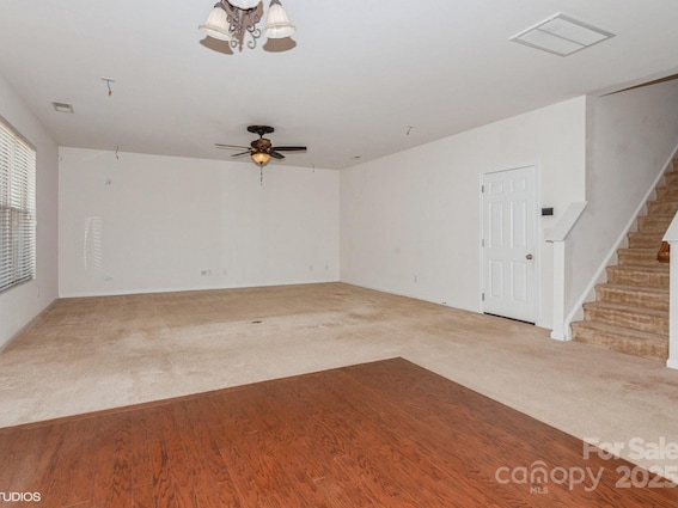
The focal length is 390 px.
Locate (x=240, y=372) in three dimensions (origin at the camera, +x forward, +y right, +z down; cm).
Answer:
(336, -85, 102)

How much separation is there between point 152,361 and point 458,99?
4.46 metres

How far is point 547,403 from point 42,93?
5.90 metres

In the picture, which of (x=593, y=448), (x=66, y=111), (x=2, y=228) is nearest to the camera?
(x=593, y=448)

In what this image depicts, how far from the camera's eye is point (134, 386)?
9.85ft

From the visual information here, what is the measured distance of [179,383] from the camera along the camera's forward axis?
121 inches

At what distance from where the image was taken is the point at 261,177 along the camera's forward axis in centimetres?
892

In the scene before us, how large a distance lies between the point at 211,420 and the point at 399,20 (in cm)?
314

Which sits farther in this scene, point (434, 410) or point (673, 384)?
point (673, 384)

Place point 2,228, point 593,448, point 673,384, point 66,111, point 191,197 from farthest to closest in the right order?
1. point 191,197
2. point 66,111
3. point 2,228
4. point 673,384
5. point 593,448

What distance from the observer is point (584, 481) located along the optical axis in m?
1.90

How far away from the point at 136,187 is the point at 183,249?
1.54m

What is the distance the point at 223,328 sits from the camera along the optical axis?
4.93 m

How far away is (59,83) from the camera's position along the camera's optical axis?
13.4 ft

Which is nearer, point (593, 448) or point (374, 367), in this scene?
point (593, 448)

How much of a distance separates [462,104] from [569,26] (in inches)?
73.4

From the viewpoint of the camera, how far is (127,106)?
489cm

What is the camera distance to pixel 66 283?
7.22m

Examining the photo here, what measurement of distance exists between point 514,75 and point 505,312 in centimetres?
317

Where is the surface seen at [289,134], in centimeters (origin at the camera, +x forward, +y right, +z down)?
(638, -81, -196)

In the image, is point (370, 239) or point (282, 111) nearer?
point (282, 111)

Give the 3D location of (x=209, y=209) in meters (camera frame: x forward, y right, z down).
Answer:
(8.44, -2.83, -0.96)

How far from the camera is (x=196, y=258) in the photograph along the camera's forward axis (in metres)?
8.35
